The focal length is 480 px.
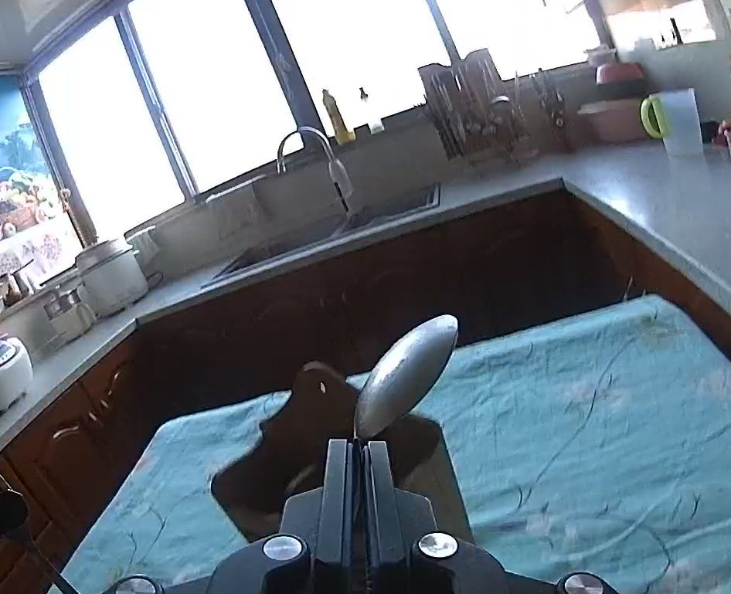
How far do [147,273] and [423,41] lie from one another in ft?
5.10

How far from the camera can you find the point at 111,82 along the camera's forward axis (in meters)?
1.95

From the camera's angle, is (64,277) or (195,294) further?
(64,277)

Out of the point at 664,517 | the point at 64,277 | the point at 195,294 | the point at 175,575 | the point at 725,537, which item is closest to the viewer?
the point at 725,537

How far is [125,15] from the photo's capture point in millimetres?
1805

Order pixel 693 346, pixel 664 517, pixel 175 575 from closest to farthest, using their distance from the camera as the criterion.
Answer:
pixel 664 517, pixel 175 575, pixel 693 346

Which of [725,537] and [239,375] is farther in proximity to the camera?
[239,375]

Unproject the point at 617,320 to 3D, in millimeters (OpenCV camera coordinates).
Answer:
(308, 25, 525)

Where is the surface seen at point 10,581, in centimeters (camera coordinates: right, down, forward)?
(-86.2, 67.3, 75.4)

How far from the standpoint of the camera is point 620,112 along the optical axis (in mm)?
1271

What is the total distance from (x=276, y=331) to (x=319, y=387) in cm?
118.0

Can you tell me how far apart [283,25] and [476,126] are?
38.37 inches

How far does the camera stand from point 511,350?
0.56m

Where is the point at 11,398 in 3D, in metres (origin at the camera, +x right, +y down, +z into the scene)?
(-1.017, 0.273, 1.068)

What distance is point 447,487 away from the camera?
261 mm

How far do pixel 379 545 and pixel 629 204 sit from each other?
2.818 feet

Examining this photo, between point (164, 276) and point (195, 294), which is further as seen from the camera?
point (164, 276)

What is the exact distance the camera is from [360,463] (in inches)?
4.26

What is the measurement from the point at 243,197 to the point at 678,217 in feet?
5.28

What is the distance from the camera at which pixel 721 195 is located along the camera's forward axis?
0.64 metres

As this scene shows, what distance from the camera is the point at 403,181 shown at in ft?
5.63

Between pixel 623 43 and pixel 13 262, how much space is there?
2717 mm

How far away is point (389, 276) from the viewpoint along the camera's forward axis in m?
1.33
